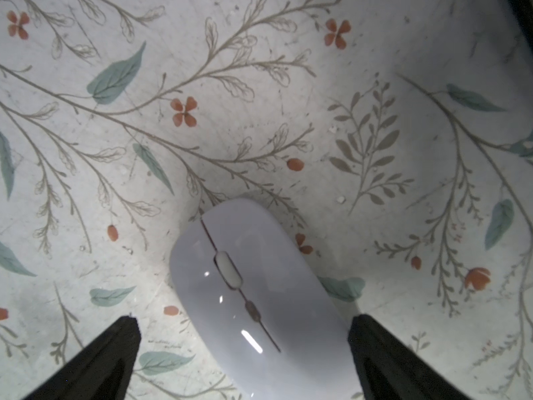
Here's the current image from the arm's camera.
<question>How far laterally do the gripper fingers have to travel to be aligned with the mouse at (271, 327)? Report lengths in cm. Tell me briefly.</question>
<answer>1.2 centimeters to the right, more or less.</answer>
